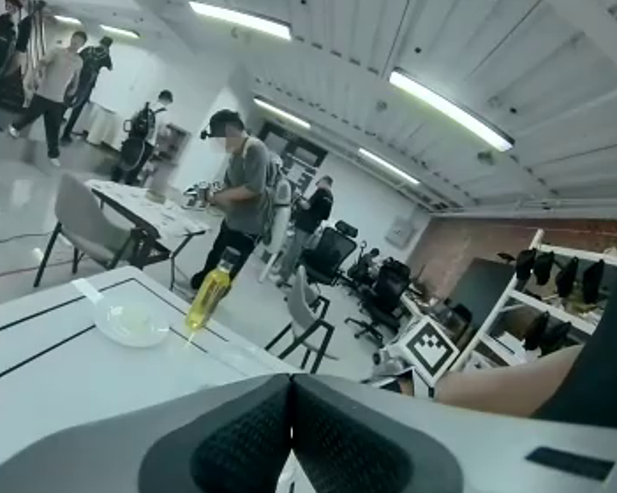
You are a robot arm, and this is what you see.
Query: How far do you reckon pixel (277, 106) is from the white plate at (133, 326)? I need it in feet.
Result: The segment joining pixel (277, 106) and the white plate at (133, 326) has a length of 16.5 ft.
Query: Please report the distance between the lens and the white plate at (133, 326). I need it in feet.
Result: The white plate at (133, 326) appears at a camera distance of 1.5 ft.
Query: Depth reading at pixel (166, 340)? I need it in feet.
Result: From the lens, pixel (166, 340) is about 1.6 ft away.
